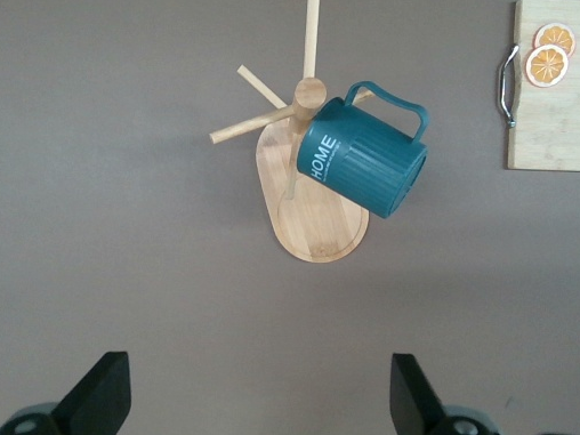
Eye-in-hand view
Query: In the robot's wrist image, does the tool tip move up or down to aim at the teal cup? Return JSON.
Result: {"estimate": "up"}
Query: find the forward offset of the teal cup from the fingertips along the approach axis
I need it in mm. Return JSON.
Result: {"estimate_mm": 227}
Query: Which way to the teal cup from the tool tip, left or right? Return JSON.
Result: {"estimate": "right"}
